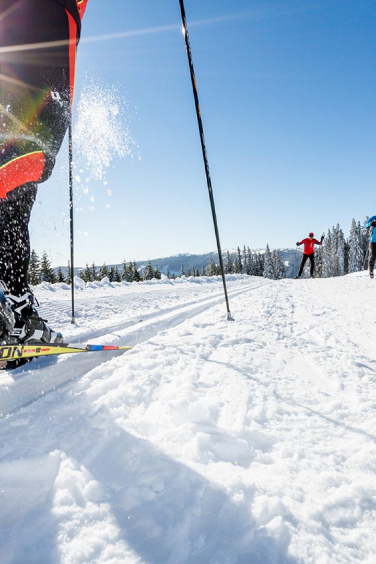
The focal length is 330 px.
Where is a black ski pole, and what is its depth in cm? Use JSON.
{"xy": [71, 220], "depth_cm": 131.6}
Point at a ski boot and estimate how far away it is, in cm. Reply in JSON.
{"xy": [28, 326], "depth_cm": 105.0}
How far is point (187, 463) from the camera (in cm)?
94.1
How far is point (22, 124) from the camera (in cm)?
103.1
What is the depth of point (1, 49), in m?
1.02
